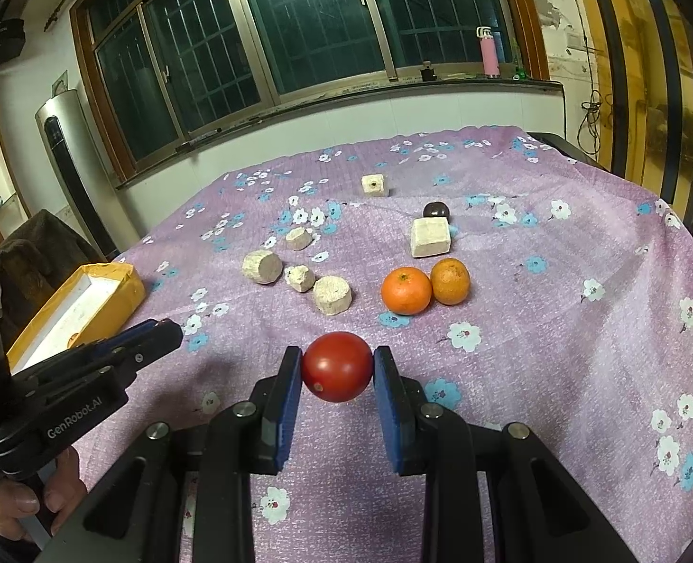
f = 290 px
### If I'm looking through this camera, how far away is the spot at x=332, y=375?
[A] 230 mm
[B] 108 mm
[B]

### I'm trying to figure out if the spot at x=122, y=218 or the spot at x=398, y=191 is closer to the camera. Which?
[A] the spot at x=398, y=191
[B] the spot at x=122, y=218
[A]

### What's nearer the camera in this picture, the spot at x=312, y=38 or the spot at x=142, y=181?
[A] the spot at x=142, y=181
[B] the spot at x=312, y=38
[B]

### For this image, is the spot at x=326, y=497 less than 74 mm away from the camera?
[A] No
[B] Yes
[A]

### What's the range from the camera to the spot at x=386, y=98?
[A] 1515 mm
[B] 1074 mm
[B]

### How far is the spot at x=142, y=181 located from the spot at x=386, y=98?
[A] 382 mm
[B] 184 mm
[C] 794 mm
[D] 1650 mm
[D]

